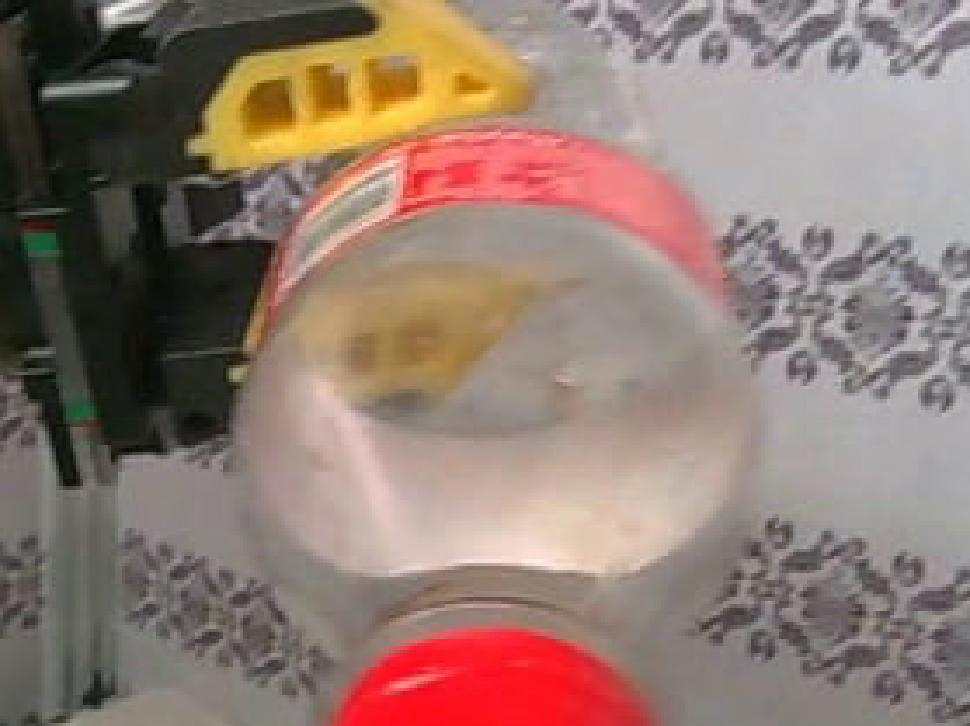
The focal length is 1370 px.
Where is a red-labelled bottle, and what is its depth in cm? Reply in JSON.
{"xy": [491, 373], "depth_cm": 15.3}
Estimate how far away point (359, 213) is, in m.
0.174
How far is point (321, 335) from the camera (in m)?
0.163
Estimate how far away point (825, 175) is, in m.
0.588
